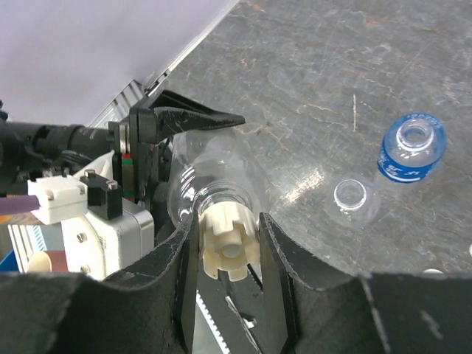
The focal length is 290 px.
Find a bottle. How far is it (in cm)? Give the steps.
Location: (414, 144)
Edge pixels: (385, 135), (438, 161)
Size in pixels = √((438 - 385)² + (161 - 135)²) = 59 px
Real size ≈ 5.8 cm
Depth = focal length × real size / size in pixels = 290 × 5.8 / 59 = 28.5 cm
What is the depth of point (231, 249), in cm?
13.2
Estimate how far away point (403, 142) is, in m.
0.29
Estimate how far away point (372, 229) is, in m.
0.46
